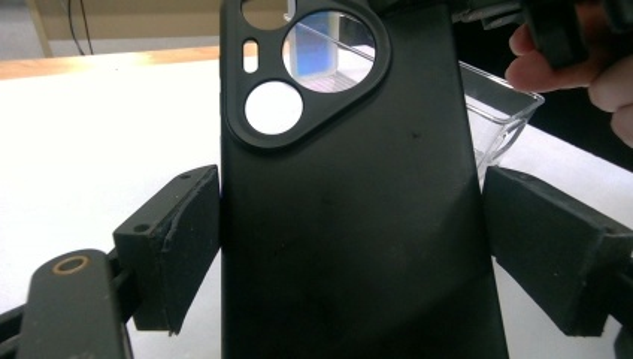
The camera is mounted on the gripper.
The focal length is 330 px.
Prompt: Which is farther out, the spot at (170,343) or the spot at (305,127)?
[A] the spot at (170,343)
[B] the spot at (305,127)
Response: A

Prompt: Estimate, in the real 3D scene, the distance from the spot at (547,338) to the spot at (52,63).
[A] 341 mm
[B] 534 mm
[C] 218 mm
Response: B

Prompt: what depth is the spot at (52,63) at
[A] 379 mm
[B] 757 mm
[C] 1514 mm
[D] 3027 mm
Response: A

Prompt: Estimate how far from the lens the spot at (112,225) is.
[A] 54 mm
[B] 363 mm
[C] 192 mm
[D] 102 mm
Response: C

